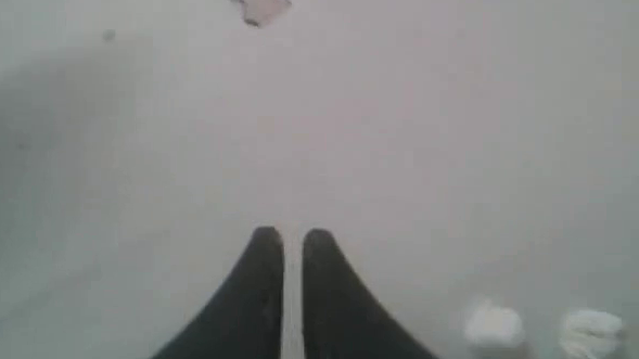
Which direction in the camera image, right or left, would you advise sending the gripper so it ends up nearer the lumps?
Right.

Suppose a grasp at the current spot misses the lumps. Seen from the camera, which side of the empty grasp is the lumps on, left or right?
Right.

